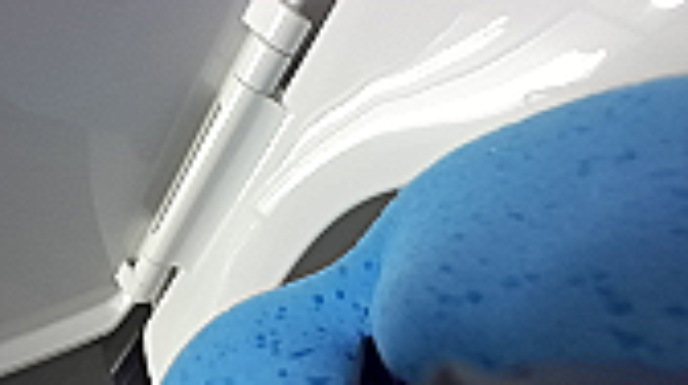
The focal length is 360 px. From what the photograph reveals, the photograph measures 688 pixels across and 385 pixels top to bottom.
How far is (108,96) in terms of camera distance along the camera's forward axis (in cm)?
16.2

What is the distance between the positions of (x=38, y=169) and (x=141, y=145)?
0.045 m

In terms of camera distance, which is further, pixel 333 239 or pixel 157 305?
pixel 157 305

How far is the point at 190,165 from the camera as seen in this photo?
0.637 feet

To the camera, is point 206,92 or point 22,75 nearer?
point 22,75

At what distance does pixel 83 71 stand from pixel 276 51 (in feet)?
0.272

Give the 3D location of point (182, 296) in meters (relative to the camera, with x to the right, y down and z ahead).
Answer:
(-0.099, 0.066, 0.231)

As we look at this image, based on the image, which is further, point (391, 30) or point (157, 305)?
point (157, 305)

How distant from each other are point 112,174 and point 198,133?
49mm

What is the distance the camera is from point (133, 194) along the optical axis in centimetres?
20.2

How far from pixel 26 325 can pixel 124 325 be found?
0.180ft

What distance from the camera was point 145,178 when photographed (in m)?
0.199

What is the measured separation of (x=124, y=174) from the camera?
192mm

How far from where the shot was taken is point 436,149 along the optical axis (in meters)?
0.151

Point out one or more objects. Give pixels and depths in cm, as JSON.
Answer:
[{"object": "hinge bar", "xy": [206, 153], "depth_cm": 18.8}]

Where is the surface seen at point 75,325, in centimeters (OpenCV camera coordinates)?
(-17.2, 8.7, 23.6)

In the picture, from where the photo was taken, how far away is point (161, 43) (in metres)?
0.158

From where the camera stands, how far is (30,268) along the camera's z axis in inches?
7.85
